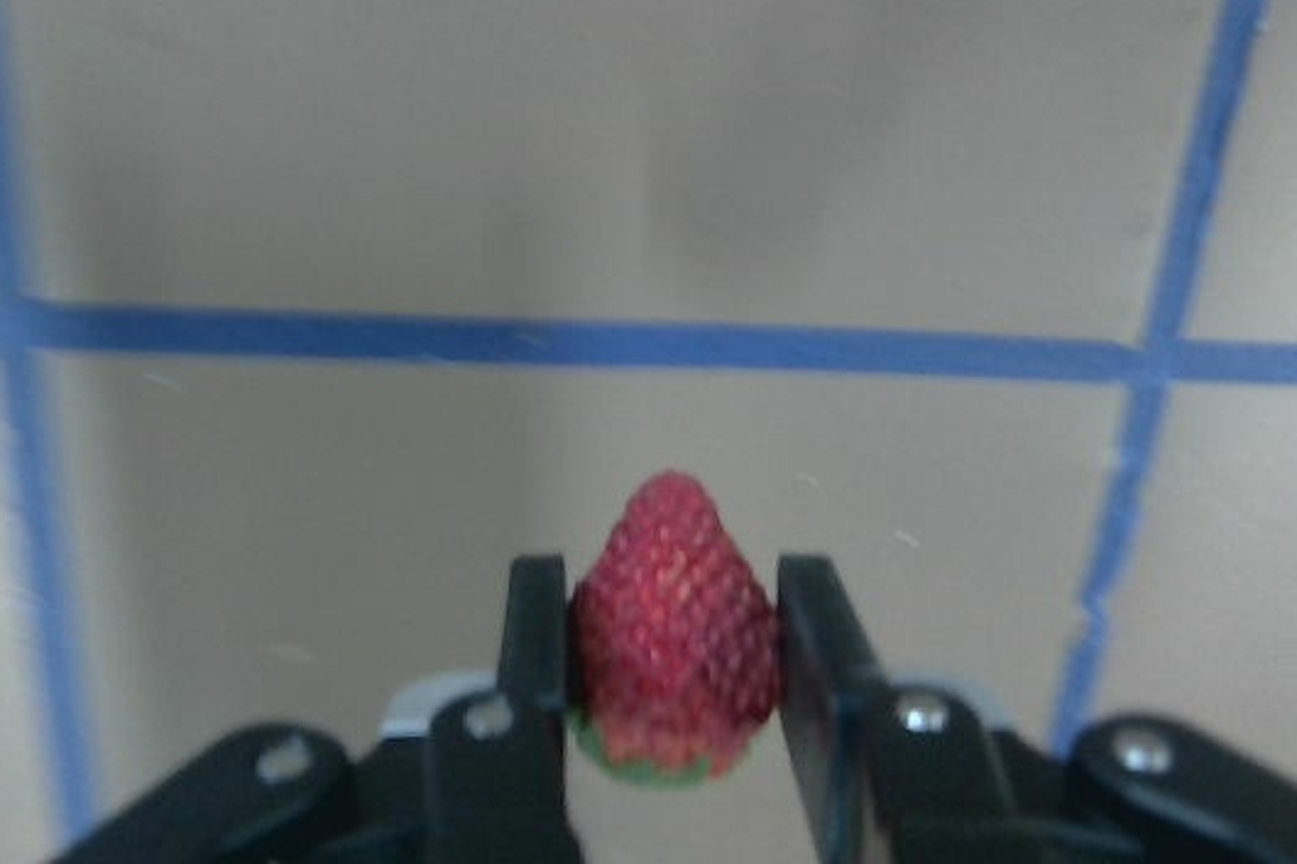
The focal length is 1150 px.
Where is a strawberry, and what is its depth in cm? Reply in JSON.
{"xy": [674, 618], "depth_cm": 14.2}
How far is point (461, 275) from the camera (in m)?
0.225
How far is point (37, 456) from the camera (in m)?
0.228
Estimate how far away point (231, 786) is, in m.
0.102
